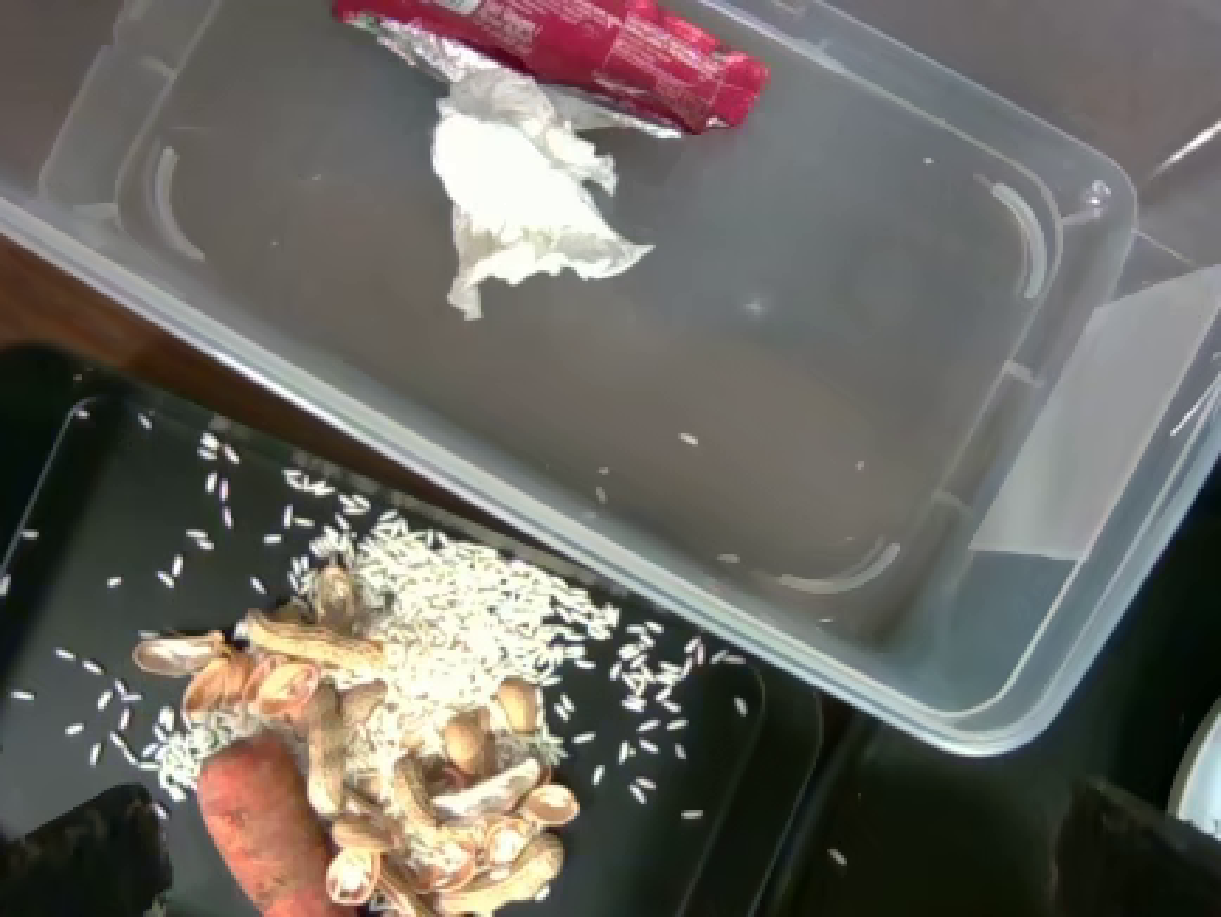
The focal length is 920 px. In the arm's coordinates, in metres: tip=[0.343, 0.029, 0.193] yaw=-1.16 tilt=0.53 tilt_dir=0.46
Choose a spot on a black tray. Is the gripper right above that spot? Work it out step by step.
Black tray: pixel (60, 493)
Going straight down, the gripper lands at: (629, 659)
Error right in the picture ≈ -0.190 m
Error up in the picture ≈ 0.052 m
Picture right, in the arm's axes = (cos(yaw), sin(yaw)) = (cos(-1.16), sin(-1.16)) = (0.399, -0.917)
Picture up, in the arm's axes = (-sin(yaw), cos(yaw)) = (0.917, 0.399)
Move = error right × picture right + error up × picture up = -0.190 × (0.399, -0.917) + 0.052 × (0.917, 0.399) = (-0.028, 0.195) m
Goal = tip + move = (0.343, 0.029) + (-0.028, 0.195) = (0.315, 0.224) m
Distance to move = √((-0.028)² + 0.195²) = 0.197 m
Lined up (within 0.02 m)? 0.197 ≥ 0.02, so no
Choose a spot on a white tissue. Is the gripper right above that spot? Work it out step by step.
White tissue: pixel (516, 164)
Going straight down, the gripper lands at: (629, 659)
Error right in the picture ≈ -0.033 m
Error up in the picture ≈ 0.143 m
Picture right, in the arm's axes = (cos(yaw), sin(yaw)) = (cos(-1.16), sin(-1.16)) = (0.399, -0.917)
Picture up, in the arm's axes = (-sin(yaw), cos(yaw)) = (0.917, 0.399)
Move = error right × picture right + error up × picture up = -0.033 × (0.399, -0.917) + 0.143 × (0.917, 0.399) = (0.118, 0.087) m
Goal = tip + move = (0.343, 0.029) + (0.118, 0.087) = (0.461, 0.116) m
Distance to move = √(0.118² + 0.087²) = 0.147 m
Lined up (within 0.02 m)? 0.147 ≥ 0.02, so no
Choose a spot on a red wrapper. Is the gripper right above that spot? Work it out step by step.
Red wrapper: pixel (609, 46)
Going straight down, the gripper lands at: (629, 659)
Error right in the picture ≈ -0.008 m
Error up in the picture ≈ 0.198 m
Picture right, in the arm's axes = (cos(yaw), sin(yaw)) = (cos(-1.16), sin(-1.16)) = (0.399, -0.917)
Picture up, in the arm's axes = (-sin(yaw), cos(yaw)) = (0.917, 0.399)
Move = error right × picture right + error up × picture up = -0.008 × (0.399, -0.917) + 0.198 × (0.917, 0.399) = (0.178, 0.086) m
Goal = tip + move = (0.343, 0.029) + (0.178, 0.086) = (0.521, 0.115) m
Distance to move = √(0.178² + 0.086²) = 0.198 m
Lined up (within 0.02 m)? 0.198 ≥ 0.02, so no
